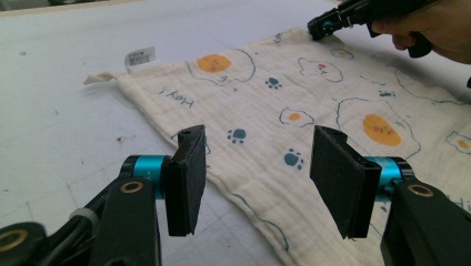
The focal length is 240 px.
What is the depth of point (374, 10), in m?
0.276
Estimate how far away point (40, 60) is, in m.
0.225
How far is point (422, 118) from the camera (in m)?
0.241
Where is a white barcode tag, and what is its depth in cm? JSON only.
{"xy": [141, 57], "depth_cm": 24.3}
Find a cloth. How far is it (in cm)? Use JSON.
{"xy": [281, 85], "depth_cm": 24.8}
